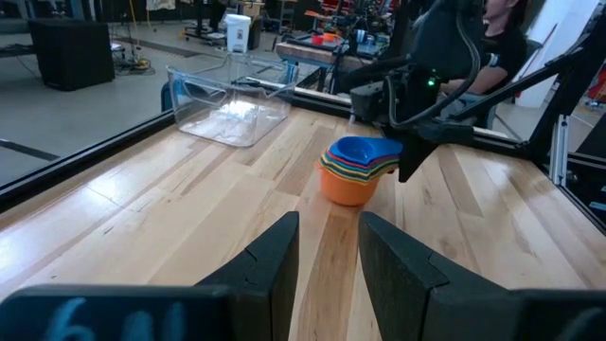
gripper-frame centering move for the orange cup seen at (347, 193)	4.5 cm to the right / 10.7 cm down
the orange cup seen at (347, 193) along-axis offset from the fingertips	27.2 cm
